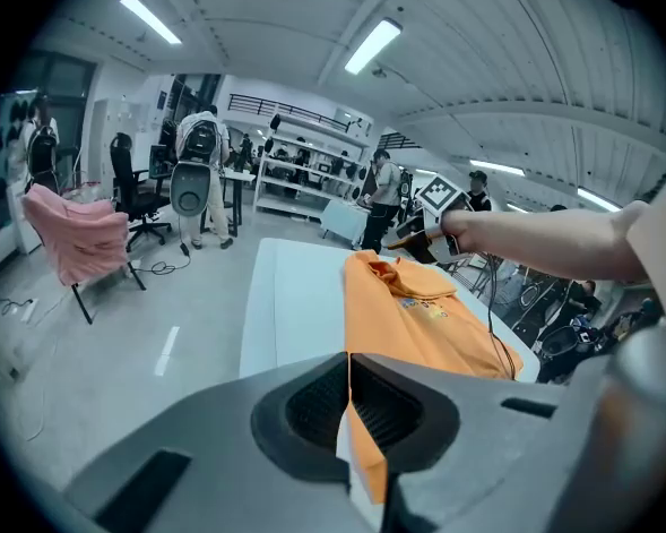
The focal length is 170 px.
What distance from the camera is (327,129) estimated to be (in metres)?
2.66

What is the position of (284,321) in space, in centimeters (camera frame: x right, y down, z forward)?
(-7.6, 8.5, 25.3)

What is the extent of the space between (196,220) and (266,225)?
120.3 centimetres

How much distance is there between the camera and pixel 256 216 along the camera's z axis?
9.435ft

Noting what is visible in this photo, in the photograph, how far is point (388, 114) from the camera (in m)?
3.01

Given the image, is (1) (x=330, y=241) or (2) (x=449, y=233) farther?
(1) (x=330, y=241)

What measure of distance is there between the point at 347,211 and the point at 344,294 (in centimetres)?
236.4

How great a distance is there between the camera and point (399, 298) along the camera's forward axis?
1.306ft

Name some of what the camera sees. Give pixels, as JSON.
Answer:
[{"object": "orange sleeve", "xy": [365, 460]}]

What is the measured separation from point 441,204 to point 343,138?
3652 mm

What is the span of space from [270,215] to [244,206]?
0.61 metres

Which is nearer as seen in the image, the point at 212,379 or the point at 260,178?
the point at 212,379

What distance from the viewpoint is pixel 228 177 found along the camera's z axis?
1631 mm

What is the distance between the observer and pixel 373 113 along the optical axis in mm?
3024

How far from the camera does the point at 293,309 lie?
11.08 inches

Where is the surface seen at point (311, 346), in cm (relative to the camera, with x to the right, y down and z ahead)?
(-3.2, 11.4, 22.8)

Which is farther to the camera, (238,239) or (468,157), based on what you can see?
(468,157)

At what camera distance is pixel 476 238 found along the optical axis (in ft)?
0.75
